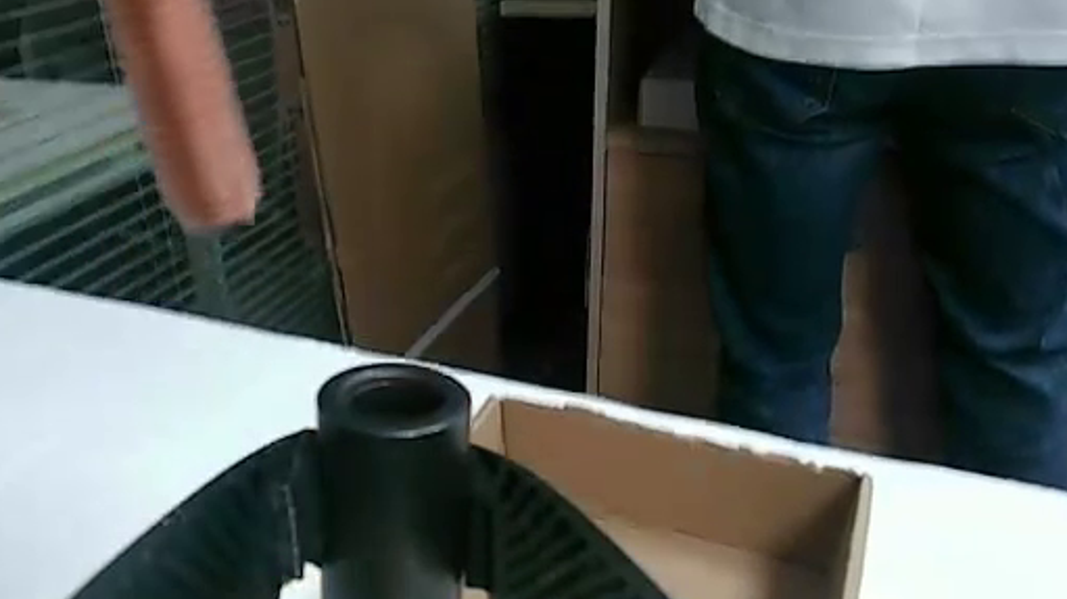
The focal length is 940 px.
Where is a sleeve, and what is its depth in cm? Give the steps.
Pixel: (393, 520)
Opposite edges: (322, 519), (468, 517)
Span in pixels = sqrt((468 - 322)^2 + (519 - 517)^2) = 146 px
Real span: about 2.0 cm
Distance = focal length * real span / span in pixels = 940 * 2.0 / 146 = 12.9 cm
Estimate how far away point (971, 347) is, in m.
1.088
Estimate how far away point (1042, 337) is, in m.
1.058
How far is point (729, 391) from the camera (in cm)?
122.3
